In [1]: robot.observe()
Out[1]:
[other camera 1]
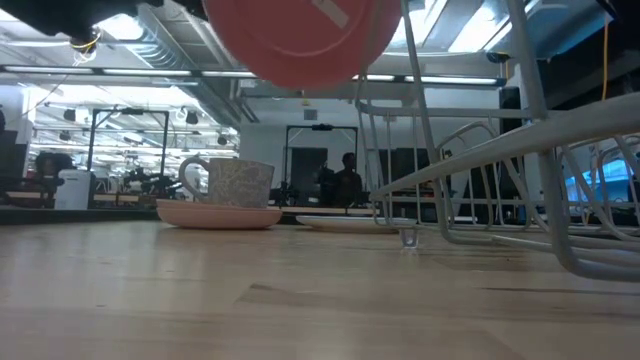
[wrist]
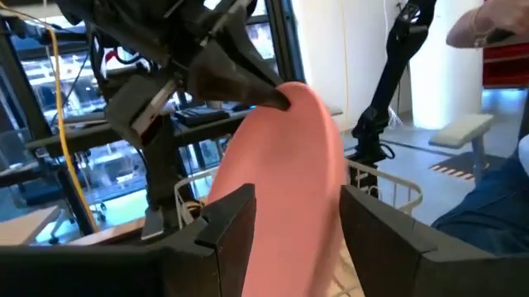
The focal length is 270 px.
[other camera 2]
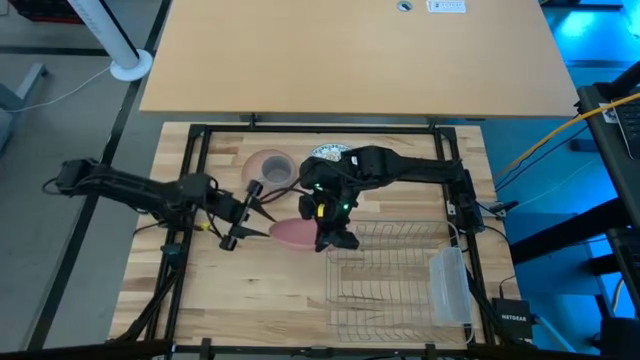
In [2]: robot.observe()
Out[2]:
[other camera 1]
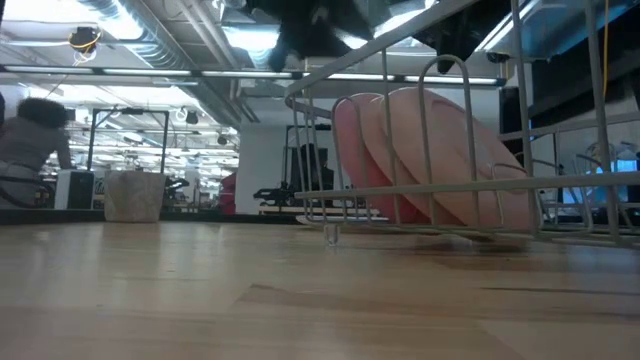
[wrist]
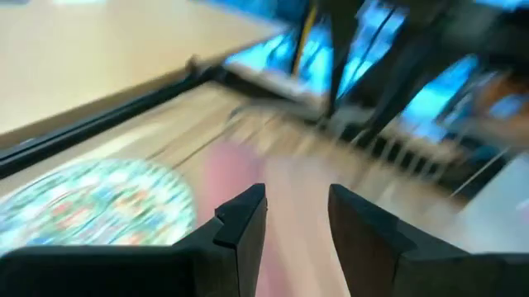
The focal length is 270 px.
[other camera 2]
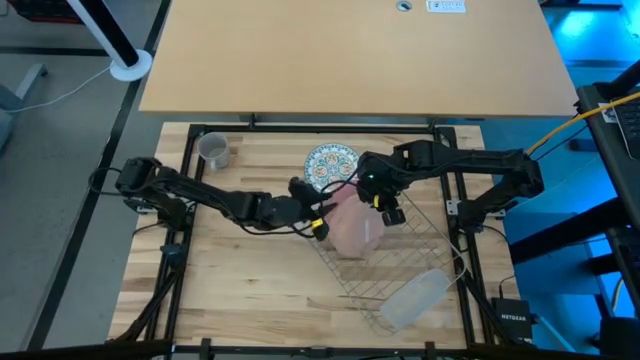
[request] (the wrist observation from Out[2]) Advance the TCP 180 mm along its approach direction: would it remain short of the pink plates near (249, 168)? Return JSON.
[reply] {"estimate": true}
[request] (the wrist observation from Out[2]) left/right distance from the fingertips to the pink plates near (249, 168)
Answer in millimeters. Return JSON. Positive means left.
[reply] {"left_mm": 42}
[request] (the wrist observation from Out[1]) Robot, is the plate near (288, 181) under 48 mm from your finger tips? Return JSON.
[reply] {"estimate": false}
